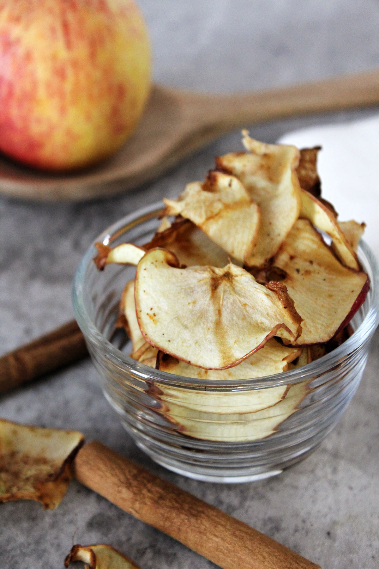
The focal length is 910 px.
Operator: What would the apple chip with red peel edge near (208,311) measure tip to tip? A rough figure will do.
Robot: Around 2 inches.
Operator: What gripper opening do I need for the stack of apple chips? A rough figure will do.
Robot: Around 3 inches.
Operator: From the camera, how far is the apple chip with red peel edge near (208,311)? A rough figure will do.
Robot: Around 11 inches.
